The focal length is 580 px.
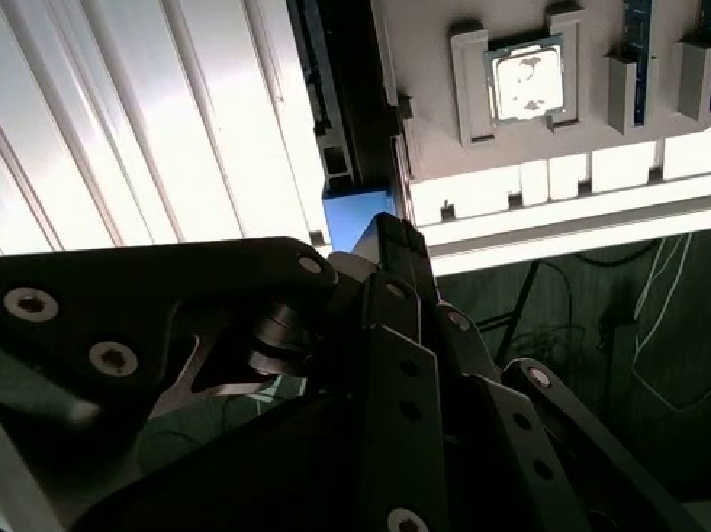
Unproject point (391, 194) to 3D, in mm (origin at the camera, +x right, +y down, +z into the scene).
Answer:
(10, -20, 167)

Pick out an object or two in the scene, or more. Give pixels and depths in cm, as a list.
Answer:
- disk (356, 219): 17.1 cm
- holder (472, 87): 29.1 cm

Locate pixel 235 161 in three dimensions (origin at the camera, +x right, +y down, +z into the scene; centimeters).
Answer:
(-6.8, -5.9, 32.8)

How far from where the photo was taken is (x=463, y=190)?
0.336m

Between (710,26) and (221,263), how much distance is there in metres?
0.282

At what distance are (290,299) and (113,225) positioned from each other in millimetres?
277

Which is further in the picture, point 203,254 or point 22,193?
point 22,193

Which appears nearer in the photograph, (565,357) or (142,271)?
(142,271)

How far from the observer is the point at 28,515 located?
0.067m

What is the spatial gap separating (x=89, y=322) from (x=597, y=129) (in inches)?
11.65

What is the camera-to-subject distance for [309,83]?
6.18 inches

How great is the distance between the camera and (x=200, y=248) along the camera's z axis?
3.97 inches

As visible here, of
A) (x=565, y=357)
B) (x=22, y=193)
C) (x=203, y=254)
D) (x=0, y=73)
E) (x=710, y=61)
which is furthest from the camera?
(x=565, y=357)

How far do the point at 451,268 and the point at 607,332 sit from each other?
3.913 feet

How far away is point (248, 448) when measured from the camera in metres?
0.075

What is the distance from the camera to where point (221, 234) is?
351 mm

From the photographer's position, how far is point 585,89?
0.290 metres

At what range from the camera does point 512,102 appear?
290 millimetres
